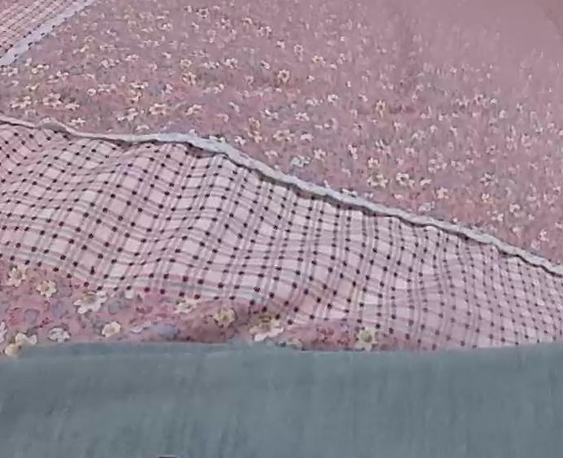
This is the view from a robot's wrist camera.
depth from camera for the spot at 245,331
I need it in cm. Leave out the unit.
16.5
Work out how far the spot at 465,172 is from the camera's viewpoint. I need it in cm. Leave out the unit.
28.3
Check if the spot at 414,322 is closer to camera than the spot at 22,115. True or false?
true
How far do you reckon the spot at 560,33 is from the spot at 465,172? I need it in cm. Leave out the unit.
71.2
